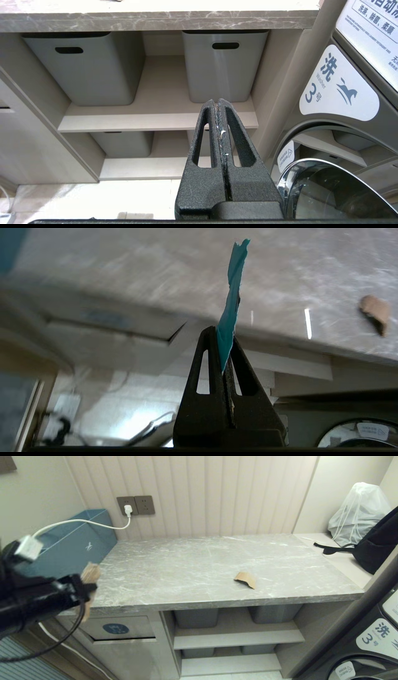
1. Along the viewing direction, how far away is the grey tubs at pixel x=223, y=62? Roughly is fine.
633 millimetres
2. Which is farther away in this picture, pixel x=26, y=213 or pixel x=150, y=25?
Pixel x=26, y=213
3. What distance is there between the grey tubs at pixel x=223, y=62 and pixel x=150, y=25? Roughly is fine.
298 millimetres
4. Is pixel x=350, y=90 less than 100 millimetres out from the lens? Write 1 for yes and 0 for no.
0
